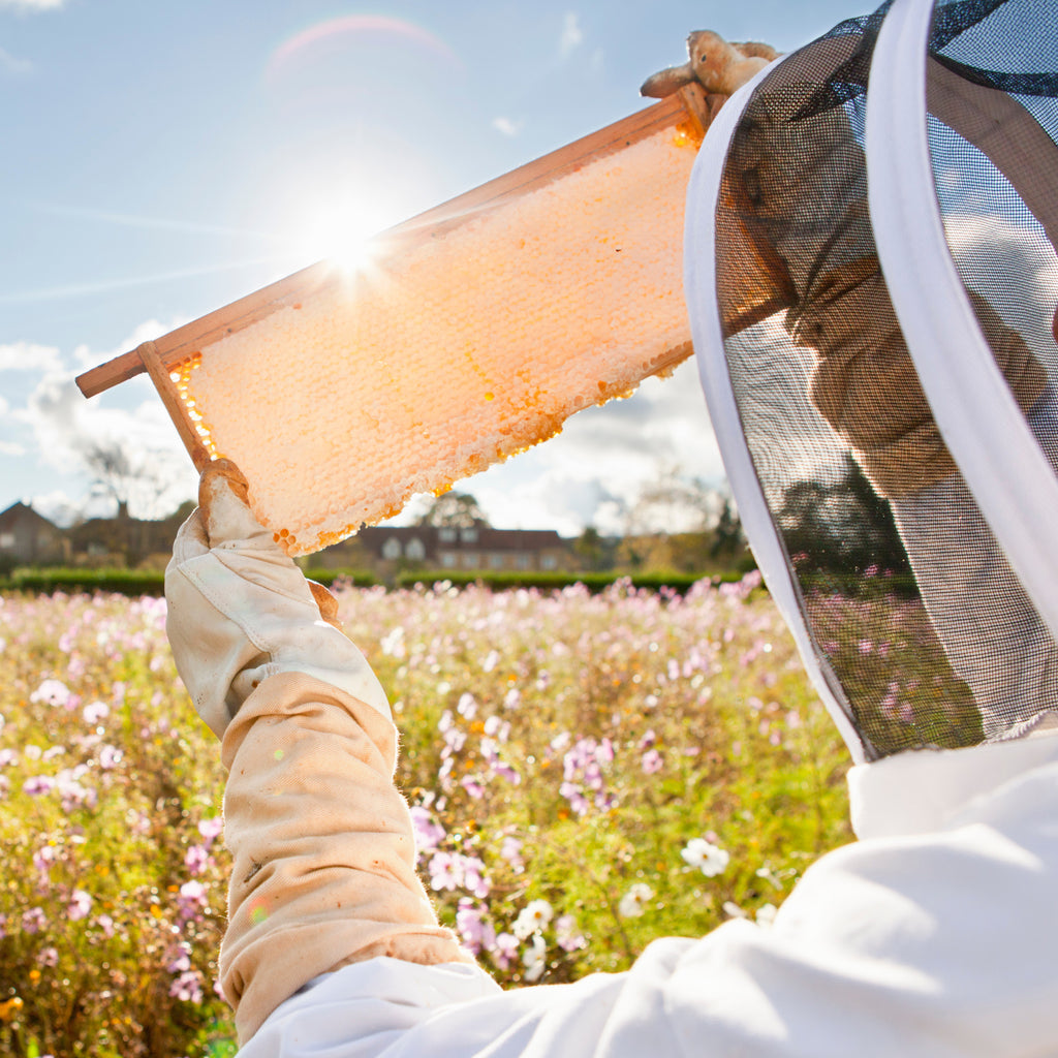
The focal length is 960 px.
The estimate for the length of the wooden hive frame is 390 mm.
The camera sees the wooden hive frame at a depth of 541 mm.
